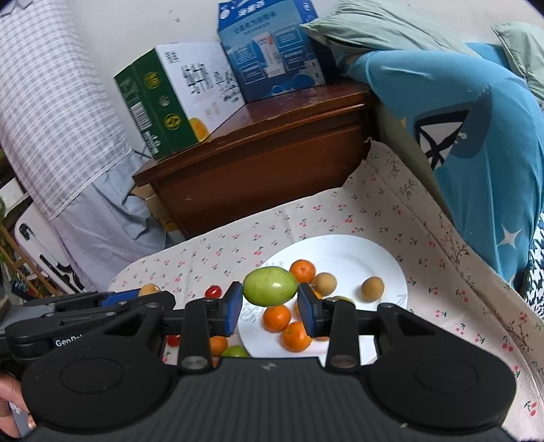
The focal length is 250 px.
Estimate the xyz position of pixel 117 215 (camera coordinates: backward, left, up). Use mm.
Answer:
(-653, 446, 36)

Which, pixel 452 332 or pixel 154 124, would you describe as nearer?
pixel 452 332

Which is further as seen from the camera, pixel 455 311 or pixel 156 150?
pixel 156 150

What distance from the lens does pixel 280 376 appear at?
0.169 ft

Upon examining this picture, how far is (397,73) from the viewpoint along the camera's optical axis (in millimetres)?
229

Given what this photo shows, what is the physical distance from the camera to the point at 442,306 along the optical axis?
21.9cm

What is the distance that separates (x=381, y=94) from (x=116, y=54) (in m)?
0.877

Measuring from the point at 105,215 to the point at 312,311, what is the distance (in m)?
0.712

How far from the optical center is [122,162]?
0.682 m

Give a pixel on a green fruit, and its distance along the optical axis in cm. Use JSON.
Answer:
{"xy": [270, 286], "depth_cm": 14.1}

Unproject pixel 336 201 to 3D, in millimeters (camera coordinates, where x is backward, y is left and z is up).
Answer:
(-432, -118, 47)

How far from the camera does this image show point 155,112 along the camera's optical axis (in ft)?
1.273

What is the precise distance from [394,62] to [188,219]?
0.495 metres

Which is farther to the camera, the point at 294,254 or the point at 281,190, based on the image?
the point at 281,190

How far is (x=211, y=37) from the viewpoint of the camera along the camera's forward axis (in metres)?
0.627

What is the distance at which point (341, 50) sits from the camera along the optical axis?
403mm

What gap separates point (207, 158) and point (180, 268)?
0.210 meters

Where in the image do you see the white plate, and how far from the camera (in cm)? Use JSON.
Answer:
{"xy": [384, 268], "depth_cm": 28.2}

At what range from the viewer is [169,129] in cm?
40.7
